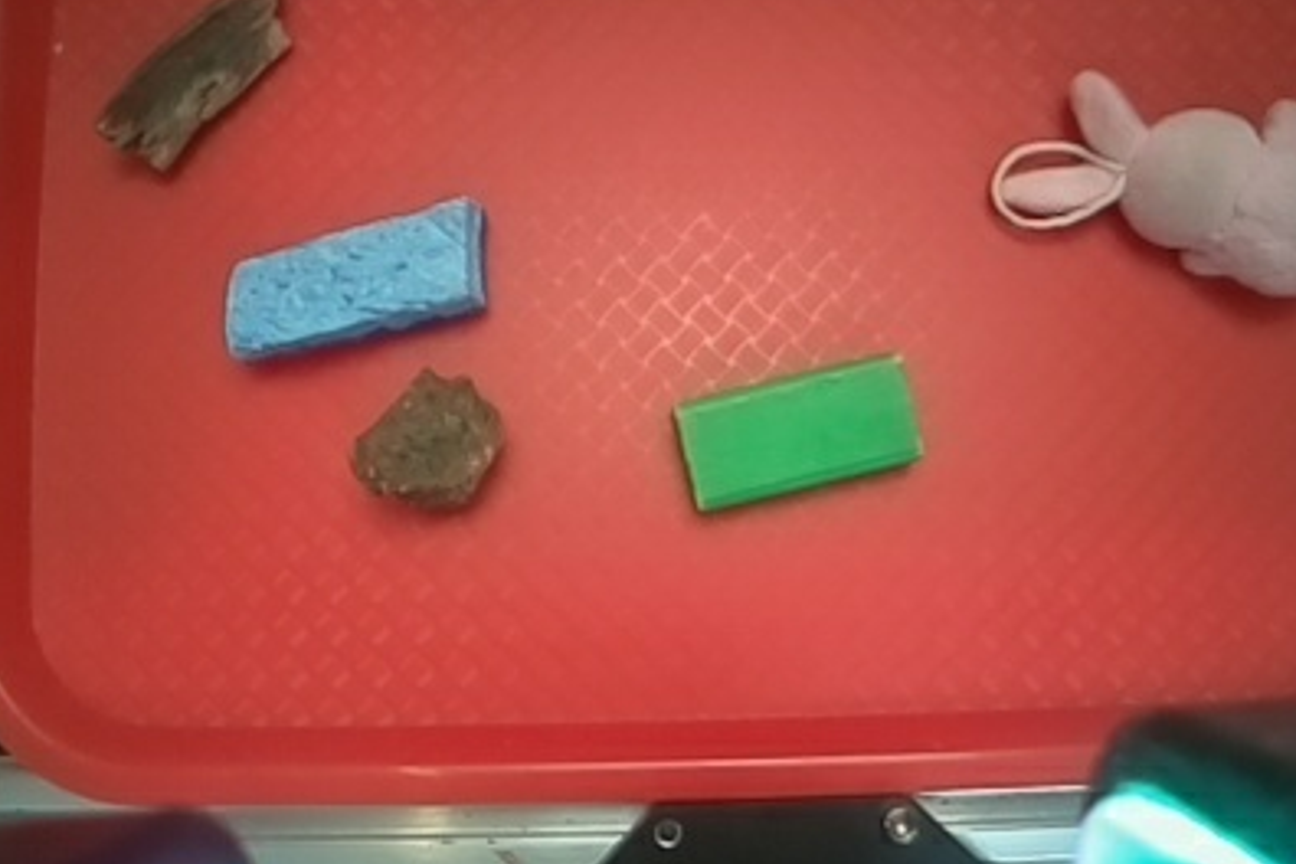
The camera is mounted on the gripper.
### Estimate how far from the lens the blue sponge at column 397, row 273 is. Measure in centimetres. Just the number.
27.9

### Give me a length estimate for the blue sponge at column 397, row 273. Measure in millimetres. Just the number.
68

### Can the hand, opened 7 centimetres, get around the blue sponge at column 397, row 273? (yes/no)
Yes.

